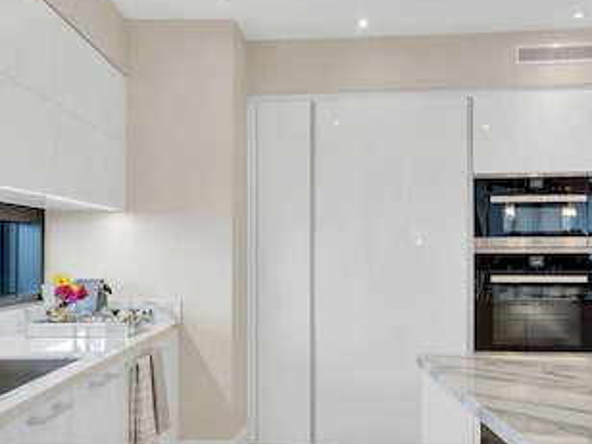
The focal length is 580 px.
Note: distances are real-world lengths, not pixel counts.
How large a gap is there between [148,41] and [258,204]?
1208 mm

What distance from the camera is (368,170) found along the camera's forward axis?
152 inches

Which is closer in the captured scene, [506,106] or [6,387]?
[6,387]

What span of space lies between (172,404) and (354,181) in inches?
71.1

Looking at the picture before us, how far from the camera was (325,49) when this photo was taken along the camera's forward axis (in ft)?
13.1

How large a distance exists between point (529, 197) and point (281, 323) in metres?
1.81

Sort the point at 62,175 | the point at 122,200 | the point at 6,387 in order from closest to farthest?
the point at 6,387, the point at 62,175, the point at 122,200

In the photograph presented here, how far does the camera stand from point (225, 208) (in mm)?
3529

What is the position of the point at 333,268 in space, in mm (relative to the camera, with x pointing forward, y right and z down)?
(3843, 253, 311)

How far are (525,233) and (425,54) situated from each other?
135 cm

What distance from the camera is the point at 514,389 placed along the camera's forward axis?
171 centimetres

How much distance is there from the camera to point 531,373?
1924 mm

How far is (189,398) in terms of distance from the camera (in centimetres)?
347

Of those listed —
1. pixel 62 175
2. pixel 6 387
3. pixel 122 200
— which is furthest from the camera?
pixel 122 200

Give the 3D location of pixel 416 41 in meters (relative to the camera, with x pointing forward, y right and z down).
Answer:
(3.95, 0.81, -1.19)

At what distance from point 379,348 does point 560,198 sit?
1.51 m

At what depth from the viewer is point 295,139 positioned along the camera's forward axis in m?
3.93

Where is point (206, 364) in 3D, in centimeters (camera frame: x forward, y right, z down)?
(348, -53, 86)

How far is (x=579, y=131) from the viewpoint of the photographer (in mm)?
3738

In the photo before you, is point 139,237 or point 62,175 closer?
point 62,175

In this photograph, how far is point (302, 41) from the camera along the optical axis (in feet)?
13.1

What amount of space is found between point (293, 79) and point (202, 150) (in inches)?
34.1

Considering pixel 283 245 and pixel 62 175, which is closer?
pixel 62 175
